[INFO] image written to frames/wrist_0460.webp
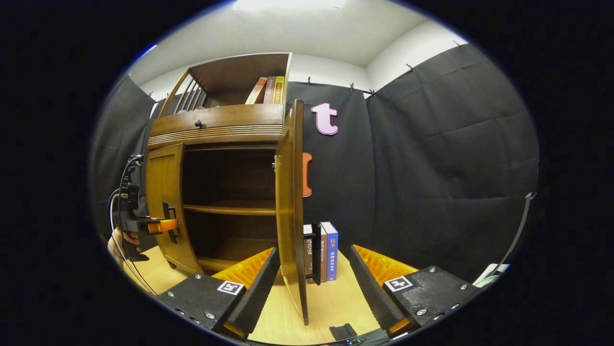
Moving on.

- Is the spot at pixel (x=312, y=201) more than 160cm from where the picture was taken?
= no
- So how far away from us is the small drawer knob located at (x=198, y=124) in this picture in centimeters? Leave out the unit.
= 40.5
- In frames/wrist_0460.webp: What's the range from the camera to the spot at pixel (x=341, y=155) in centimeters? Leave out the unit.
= 111.8
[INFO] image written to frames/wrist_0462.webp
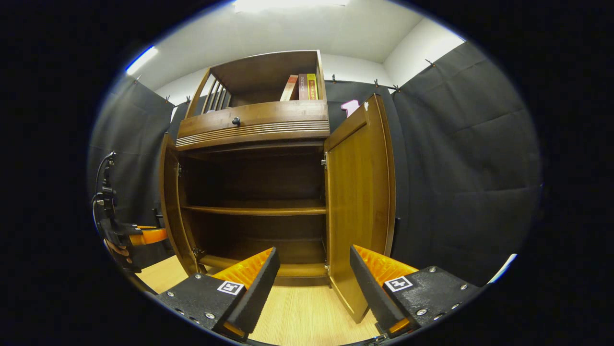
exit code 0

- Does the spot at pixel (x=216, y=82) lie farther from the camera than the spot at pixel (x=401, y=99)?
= no
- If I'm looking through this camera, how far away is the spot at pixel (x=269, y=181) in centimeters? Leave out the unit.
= 88.2
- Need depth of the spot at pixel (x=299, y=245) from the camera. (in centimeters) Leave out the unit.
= 82.7
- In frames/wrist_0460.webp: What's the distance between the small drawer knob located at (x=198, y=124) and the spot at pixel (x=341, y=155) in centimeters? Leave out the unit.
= 94.9
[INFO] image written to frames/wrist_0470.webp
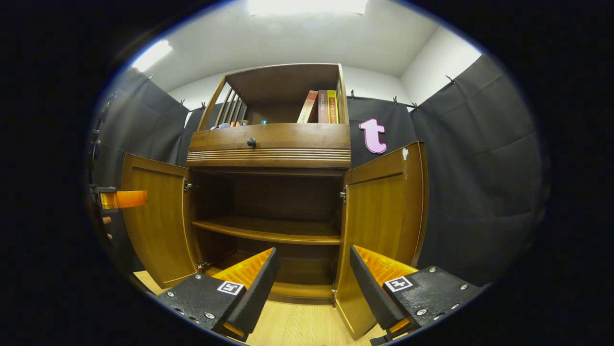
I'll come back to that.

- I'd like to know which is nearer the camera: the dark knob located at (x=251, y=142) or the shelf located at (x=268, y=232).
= dark knob
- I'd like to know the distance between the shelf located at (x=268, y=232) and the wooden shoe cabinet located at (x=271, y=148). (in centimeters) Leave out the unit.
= 33.9
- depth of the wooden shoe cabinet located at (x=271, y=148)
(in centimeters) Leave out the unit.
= 44.9
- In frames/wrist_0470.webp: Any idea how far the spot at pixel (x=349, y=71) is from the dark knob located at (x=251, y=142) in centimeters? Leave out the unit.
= 262.9
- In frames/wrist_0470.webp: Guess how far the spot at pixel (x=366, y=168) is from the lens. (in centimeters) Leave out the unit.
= 29.9
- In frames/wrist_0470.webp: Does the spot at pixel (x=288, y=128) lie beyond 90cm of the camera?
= no
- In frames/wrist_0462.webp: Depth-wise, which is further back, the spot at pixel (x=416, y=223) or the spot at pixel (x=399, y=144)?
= spot at pixel (x=399, y=144)
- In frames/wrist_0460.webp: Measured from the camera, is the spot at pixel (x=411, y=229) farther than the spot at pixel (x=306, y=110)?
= no
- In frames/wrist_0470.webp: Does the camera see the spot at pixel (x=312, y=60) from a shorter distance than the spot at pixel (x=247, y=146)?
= no
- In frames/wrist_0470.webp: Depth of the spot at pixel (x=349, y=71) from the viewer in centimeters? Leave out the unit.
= 199.6
